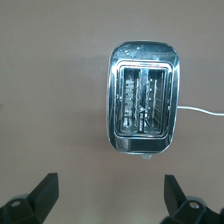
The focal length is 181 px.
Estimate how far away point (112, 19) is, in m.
0.53
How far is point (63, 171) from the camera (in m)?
0.61
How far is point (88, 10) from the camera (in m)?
0.53
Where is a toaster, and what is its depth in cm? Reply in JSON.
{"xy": [143, 105], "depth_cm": 39.9}
